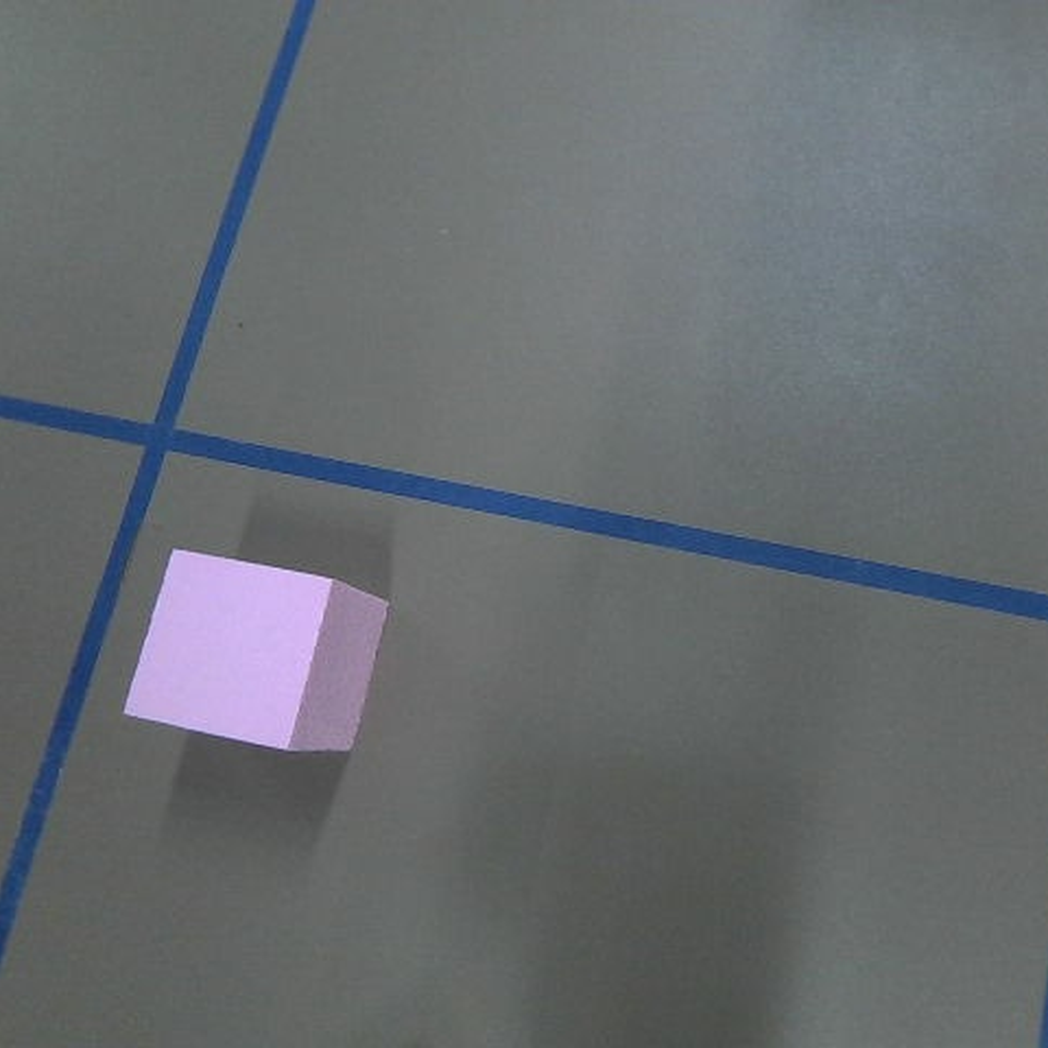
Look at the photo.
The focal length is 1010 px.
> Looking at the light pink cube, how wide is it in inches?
3.3 inches
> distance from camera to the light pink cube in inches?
13.9 inches
